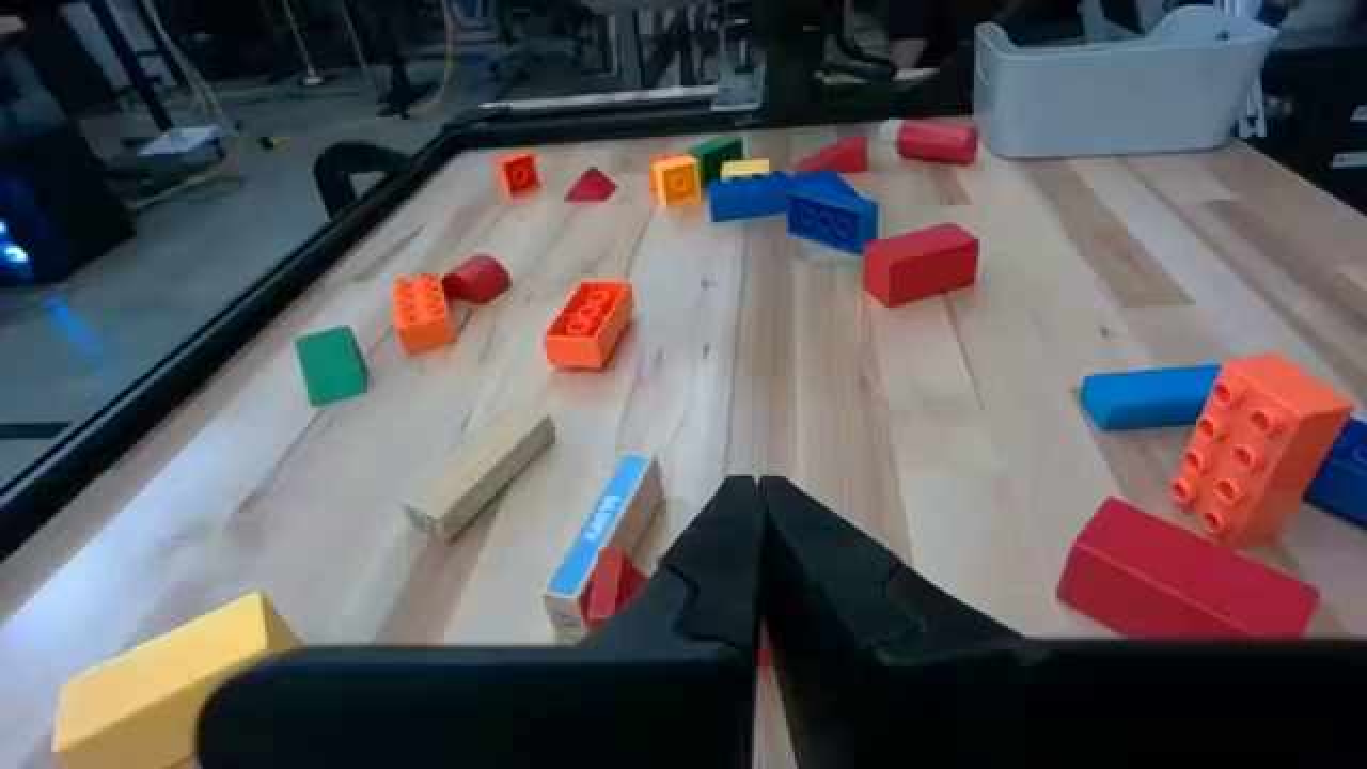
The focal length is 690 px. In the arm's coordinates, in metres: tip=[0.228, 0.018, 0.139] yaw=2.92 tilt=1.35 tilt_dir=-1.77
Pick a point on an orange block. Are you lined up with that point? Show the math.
Orange block: pixel (1274, 415)
Going straight down, the gripper lands: below the image
Offset right in the image ≈ 0.172 m
Offset up in the image ≈ 0.101 m
Image right, in the arm's axes = (cos(yaw), sin(yaw)) = (cos(2.92), sin(2.92)) = (-0.976, 0.220)
Image up, in the arm's axes = (-sin(yaw), cos(yaw)) = (-0.220, -0.976)
Move = offset right × image right + offset up × image up = 0.172 × (-0.976, 0.220) + 0.101 × (-0.220, -0.976) = (-0.190, -0.061) m
Target = tip + move = (0.228, 0.018) + (-0.190, -0.061) = (0.038, -0.043) m
Distance to move = √((-0.190)² + (-0.061)²) = 0.200 m
Lined up (within 0.02 m)? 0.200 ≥ 0.02, so no
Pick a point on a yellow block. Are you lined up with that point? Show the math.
Yellow block: pixel (131, 703)
Going straight down, the gripper lands: below the image
Offset right in the image ≈ -0.197 m
Offset up in the image ≈ 0.045 m
Image right, in the arm's axes = (cos(yaw), sin(yaw)) = (cos(2.92), sin(2.92)) = (-0.976, 0.220)
Image up, in the arm's axes = (-sin(yaw), cos(yaw)) = (-0.220, -0.976)
Move = offset right × image right + offset up × image up = -0.197 × (-0.976, 0.220) + 0.045 × (-0.220, -0.976) = (0.182, -0.087) m
Target = tip + move = (0.228, 0.018) + (0.182, -0.087) = (0.410, -0.069) m
Distance to move = √(0.182² + (-0.087)²) = 0.202 m
Lined up (within 0.02 m)? 0.202 ≥ 0.02, so no
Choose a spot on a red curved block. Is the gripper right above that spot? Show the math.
Red curved block: pixel (477, 280)
Going straight down, the gripper lands: below the image
Offset right in the image ≈ -0.164 m
Offset up in the image ≈ 0.345 m
Image right, in the arm's axes = (cos(yaw), sin(yaw)) = (cos(2.92), sin(2.92)) = (-0.976, 0.220)
Image up, in the arm's axes = (-sin(yaw), cos(yaw)) = (-0.220, -0.976)
Move = offset right × image right + offset up × image up = -0.164 × (-0.976, 0.220) + 0.345 × (-0.220, -0.976) = (0.084, -0.373) m
Target = tip + move = (0.228, 0.018) + (0.084, -0.373) = (0.312, -0.355) m
Distance to move = √(0.084² + (-0.373)²) = 0.382 m
Lined up (within 0.02 m)? 0.382 ≥ 0.02, so no
